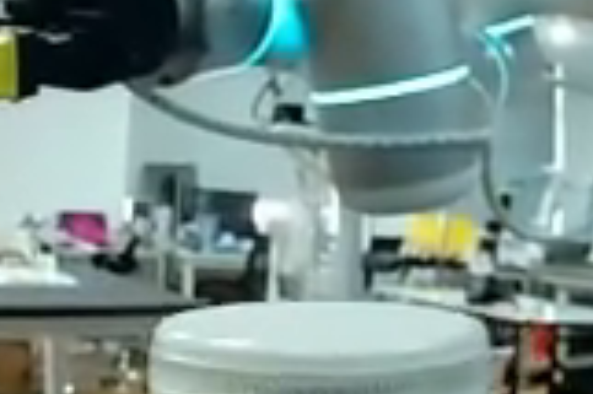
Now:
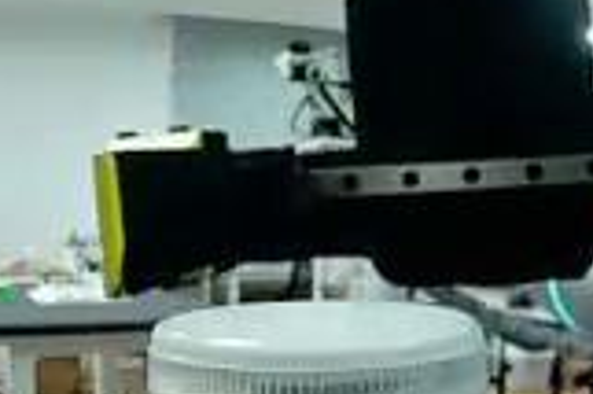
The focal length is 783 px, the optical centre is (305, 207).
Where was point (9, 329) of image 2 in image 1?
out of view
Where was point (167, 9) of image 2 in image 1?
out of view
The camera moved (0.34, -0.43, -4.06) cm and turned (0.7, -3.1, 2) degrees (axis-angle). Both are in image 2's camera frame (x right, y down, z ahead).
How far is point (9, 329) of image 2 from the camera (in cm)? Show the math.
Same point in image 1: out of view, so can't triangulate
Depth ≈ 155.7 cm
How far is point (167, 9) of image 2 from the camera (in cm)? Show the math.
Same point in image 1: out of view, so can't triangulate
Depth ≈ 433.8 cm
